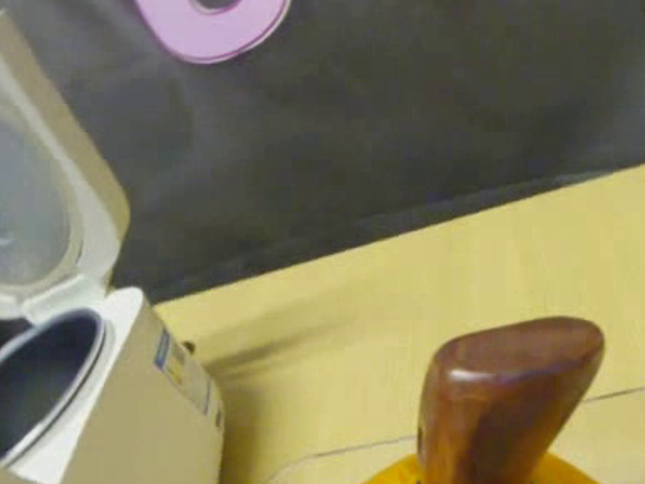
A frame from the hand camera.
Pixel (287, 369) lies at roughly 0.507 metres from the camera.
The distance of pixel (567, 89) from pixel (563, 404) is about 0.616 metres.
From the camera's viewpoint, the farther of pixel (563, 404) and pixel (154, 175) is pixel (154, 175).
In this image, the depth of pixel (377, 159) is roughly 0.720 metres.
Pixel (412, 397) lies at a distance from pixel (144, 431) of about 0.201 metres.
